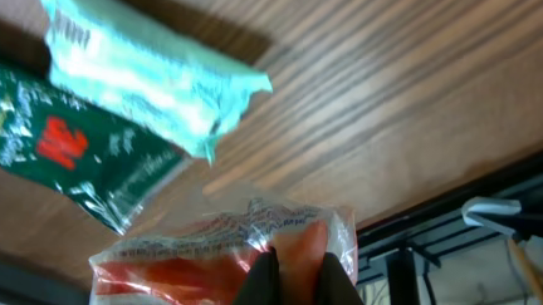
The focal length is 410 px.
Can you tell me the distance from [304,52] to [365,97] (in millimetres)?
50

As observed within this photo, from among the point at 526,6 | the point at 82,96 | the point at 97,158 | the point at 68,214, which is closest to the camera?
the point at 526,6

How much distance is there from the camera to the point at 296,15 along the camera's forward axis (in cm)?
21.9

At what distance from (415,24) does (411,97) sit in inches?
2.05

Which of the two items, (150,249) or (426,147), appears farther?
(426,147)

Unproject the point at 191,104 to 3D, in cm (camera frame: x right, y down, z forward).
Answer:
(-4.6, -2.8, 24.1)

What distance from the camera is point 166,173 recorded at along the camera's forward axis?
0.313 metres

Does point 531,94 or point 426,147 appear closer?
point 531,94

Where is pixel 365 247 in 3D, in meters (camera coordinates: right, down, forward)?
(0.082, 0.082, 0.356)

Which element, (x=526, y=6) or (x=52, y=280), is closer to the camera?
(x=526, y=6)

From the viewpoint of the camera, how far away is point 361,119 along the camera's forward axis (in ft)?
0.887

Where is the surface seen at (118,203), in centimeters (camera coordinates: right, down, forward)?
(-12.4, 4.2, 34.7)

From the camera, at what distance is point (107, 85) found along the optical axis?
0.807 ft

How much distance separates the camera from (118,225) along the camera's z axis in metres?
0.365

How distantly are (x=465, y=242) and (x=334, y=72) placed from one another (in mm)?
193

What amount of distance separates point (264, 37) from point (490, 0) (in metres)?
0.122

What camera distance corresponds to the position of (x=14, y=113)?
286mm

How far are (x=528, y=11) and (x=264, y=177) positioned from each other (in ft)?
0.698

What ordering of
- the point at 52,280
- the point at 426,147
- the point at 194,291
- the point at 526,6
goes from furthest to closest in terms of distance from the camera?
the point at 52,280
the point at 426,147
the point at 526,6
the point at 194,291

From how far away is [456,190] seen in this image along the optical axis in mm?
308

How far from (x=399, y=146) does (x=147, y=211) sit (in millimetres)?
236

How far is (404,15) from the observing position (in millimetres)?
209

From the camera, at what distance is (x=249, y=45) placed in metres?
0.238
